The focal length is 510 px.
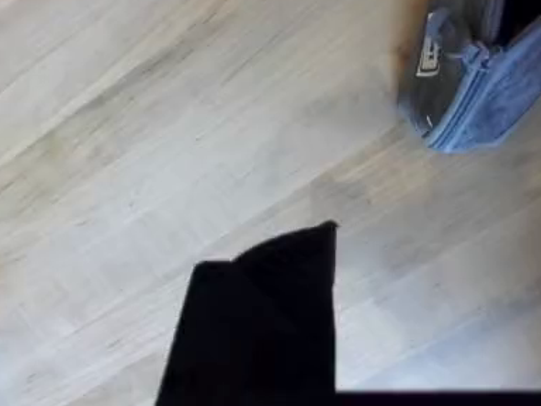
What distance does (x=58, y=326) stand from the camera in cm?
42.8

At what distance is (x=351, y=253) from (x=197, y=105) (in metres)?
0.15

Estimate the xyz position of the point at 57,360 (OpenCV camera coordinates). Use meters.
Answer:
(-0.168, 0.125, 0.432)

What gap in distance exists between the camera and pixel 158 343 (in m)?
0.41

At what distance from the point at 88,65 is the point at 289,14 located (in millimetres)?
155

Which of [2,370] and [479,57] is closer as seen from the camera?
[479,57]

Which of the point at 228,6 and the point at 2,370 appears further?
the point at 2,370

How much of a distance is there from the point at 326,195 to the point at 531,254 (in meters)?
0.15

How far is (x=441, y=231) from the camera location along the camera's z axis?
34.3 centimetres

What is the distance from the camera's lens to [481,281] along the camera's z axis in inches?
13.35

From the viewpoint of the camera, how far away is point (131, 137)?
397mm

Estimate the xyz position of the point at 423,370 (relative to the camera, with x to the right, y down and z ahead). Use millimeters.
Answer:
(110, 120, 356)

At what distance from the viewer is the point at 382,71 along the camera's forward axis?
1.128 ft

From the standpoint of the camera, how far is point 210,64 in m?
0.38

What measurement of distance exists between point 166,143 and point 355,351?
0.674 ft

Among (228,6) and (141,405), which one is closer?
(228,6)

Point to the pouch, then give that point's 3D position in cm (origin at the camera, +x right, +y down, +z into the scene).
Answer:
[498,54], at (11.2, -7.4, 24.3)

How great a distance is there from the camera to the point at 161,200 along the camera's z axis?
39.5cm
